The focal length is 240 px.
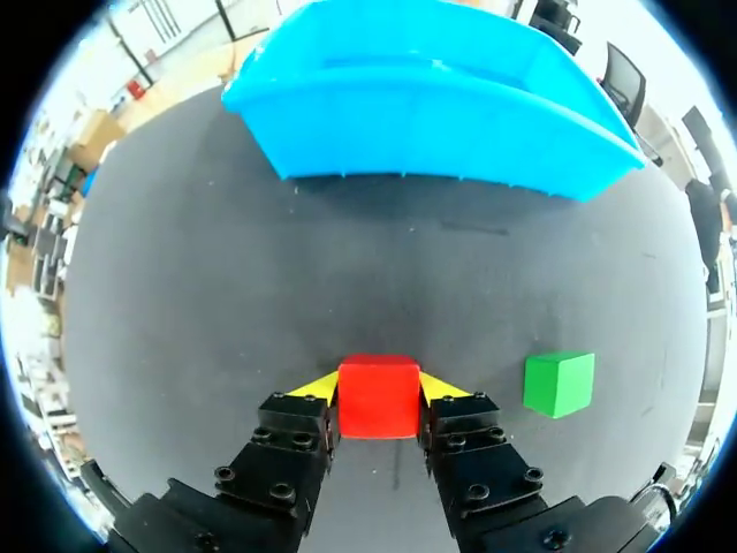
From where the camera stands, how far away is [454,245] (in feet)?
0.404

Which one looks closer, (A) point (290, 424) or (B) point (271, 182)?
(A) point (290, 424)

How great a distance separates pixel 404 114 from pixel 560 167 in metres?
0.096

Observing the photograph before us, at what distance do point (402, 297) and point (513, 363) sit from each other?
0.236 ft

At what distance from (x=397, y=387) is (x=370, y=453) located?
2.08 inches

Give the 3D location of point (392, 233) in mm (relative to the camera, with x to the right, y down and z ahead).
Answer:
(7, -25, 124)

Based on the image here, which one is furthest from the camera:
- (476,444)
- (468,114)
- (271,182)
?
(271,182)

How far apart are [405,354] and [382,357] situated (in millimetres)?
13

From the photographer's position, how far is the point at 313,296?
0.117m

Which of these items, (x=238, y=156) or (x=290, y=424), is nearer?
(x=290, y=424)

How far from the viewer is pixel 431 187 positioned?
0.424 feet

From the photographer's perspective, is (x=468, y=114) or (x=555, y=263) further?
(x=555, y=263)

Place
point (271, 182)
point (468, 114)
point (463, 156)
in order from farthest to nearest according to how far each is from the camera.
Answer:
point (271, 182), point (463, 156), point (468, 114)

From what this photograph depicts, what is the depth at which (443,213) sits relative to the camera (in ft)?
0.414

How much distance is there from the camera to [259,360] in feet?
0.364

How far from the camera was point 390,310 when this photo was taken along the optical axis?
117mm

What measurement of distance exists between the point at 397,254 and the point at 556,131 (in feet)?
0.339

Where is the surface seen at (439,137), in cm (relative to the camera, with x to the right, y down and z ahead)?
(2.8, -6.7, 9.7)

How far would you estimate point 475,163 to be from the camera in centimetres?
11.4

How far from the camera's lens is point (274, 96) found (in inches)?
2.59

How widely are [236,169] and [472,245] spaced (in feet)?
0.515

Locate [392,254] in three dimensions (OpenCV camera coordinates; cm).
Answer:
(0.7, -1.4, 12.2)

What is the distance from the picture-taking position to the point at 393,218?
12.5cm
